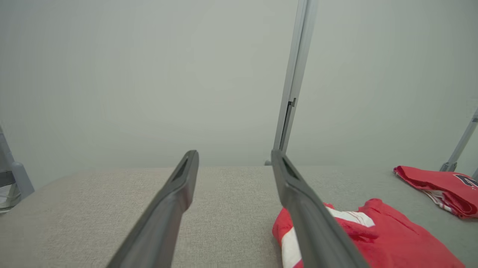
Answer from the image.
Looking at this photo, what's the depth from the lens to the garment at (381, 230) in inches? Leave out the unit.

8.1

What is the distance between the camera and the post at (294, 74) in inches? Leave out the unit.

26.3

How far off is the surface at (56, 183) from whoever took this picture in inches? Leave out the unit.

14.5

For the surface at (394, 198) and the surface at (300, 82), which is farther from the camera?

surface at (300, 82)

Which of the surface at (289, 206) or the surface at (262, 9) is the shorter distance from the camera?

surface at (289, 206)

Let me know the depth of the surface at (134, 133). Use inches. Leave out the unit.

25.2

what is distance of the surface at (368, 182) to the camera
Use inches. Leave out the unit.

17.2

